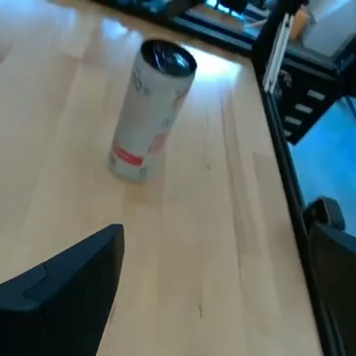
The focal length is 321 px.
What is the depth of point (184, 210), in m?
0.390
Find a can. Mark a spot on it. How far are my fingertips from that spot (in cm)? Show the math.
Where the fingertips would meet: pixel (213, 237), depth ≈ 11.0 cm
Can: pixel (152, 110), depth ≈ 30.3 cm
Ahead = object depth − fingertip depth = 30.3 − 11.0 = 19.3 cm
Right of the fingertips ≈ -3.9 cm
Down from the fingertips ≈ -8.6 cm
Total distance = √(ahead² + right² + down²) = √(19.3² + (-3.9)² + (-8.6)²) = 21.5 cm
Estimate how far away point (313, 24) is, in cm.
303.4
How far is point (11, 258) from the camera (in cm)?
28.6
